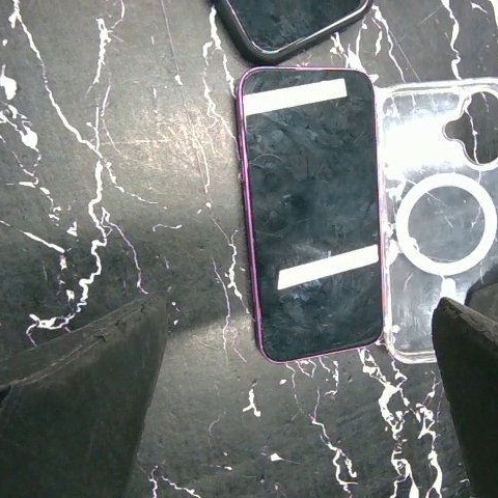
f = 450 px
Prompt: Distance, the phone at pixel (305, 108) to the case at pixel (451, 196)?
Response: 10.2 centimetres

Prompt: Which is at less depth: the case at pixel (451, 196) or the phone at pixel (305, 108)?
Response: the phone

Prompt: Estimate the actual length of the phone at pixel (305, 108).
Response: 14.8 centimetres

